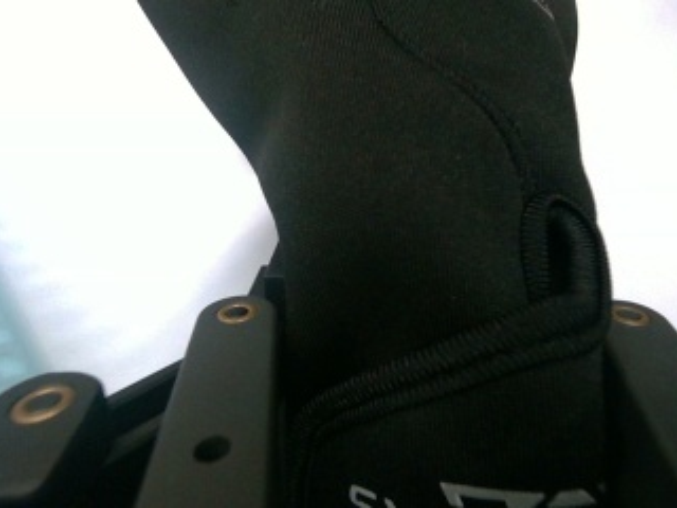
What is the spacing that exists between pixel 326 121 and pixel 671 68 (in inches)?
9.03

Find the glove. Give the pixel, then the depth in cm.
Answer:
(426, 159), 6.6 cm

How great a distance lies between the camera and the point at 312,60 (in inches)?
2.85

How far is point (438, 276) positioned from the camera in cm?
6.5

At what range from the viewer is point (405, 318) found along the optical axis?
0.224 feet

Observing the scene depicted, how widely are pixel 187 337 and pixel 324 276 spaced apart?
5.69 inches

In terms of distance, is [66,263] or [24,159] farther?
[24,159]

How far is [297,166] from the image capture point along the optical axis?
7.3cm

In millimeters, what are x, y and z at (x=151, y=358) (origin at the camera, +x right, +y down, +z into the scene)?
(-78, 44, 198)

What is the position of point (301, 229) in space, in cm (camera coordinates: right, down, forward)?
(-0.6, -0.4, 7.4)

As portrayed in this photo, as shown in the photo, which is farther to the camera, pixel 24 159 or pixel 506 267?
pixel 24 159

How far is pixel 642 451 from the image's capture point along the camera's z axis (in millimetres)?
53

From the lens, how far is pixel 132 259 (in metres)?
0.216

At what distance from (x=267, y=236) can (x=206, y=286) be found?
0.114 feet

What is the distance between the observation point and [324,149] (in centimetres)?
7.1

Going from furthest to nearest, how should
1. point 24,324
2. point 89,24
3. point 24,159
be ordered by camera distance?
point 89,24
point 24,159
point 24,324

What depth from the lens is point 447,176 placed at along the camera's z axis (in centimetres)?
6.5

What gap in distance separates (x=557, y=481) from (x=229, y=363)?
49 mm
